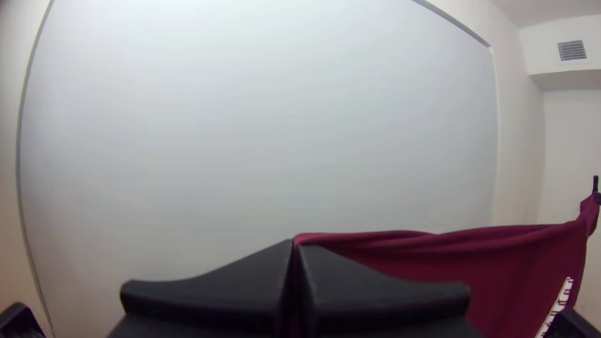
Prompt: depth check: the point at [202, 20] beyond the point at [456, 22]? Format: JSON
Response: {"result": false}

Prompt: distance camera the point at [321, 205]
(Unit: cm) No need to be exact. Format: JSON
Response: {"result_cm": 68}

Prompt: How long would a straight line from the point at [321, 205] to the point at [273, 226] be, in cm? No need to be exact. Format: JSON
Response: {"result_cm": 14}

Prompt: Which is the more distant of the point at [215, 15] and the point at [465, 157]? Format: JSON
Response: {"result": "point at [465, 157]"}

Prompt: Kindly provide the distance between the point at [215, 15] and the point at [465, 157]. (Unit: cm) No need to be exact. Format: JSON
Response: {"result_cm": 100}

